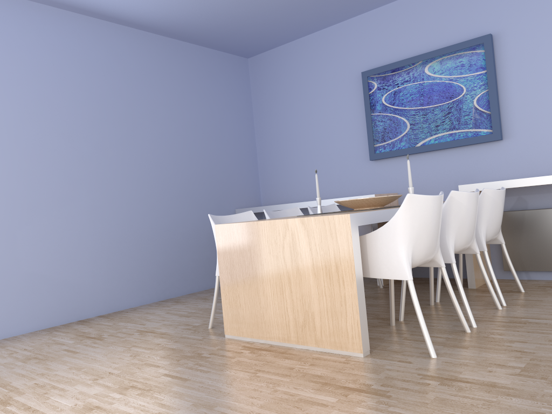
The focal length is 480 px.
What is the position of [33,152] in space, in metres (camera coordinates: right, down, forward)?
(-1.97, -0.44, 3.89)

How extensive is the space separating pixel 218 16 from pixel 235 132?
143 centimetres

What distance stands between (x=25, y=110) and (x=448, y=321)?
3.55 metres

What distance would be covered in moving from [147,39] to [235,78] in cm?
123

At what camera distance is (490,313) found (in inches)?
119

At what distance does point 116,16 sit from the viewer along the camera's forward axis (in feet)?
14.5

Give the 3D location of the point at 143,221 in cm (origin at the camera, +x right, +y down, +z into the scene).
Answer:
(-128, 14, 462)

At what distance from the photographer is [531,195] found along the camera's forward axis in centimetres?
396

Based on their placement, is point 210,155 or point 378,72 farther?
point 210,155

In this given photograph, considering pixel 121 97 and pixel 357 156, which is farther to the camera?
pixel 357 156

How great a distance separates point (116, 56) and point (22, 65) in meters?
0.89

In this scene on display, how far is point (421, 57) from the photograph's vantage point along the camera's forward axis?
4.43 m

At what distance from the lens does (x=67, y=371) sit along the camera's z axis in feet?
8.60

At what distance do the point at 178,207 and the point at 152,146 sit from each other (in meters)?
0.67

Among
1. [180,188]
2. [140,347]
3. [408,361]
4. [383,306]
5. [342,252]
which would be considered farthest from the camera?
[180,188]

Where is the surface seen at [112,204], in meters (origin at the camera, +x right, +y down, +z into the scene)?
(-1.50, -0.03, 4.39)

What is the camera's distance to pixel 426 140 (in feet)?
14.6

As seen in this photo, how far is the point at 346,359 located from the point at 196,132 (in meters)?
3.46

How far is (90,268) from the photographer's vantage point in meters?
4.18

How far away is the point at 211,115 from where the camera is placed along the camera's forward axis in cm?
540

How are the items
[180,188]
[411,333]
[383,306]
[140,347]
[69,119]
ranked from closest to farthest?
[411,333] → [140,347] → [383,306] → [69,119] → [180,188]

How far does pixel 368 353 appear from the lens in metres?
2.42

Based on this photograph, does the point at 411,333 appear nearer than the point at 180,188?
Yes
